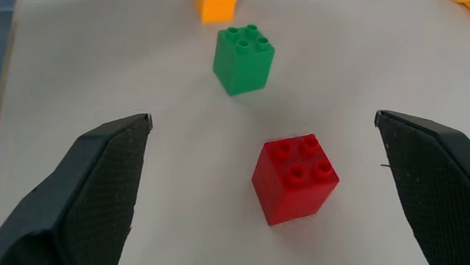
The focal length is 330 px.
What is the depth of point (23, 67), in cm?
23.7
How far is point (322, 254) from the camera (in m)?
0.177
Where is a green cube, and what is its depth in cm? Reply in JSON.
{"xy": [243, 59], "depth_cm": 22.6}
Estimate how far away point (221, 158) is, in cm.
20.9
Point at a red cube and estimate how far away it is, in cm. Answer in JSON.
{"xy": [295, 178], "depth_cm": 16.3}
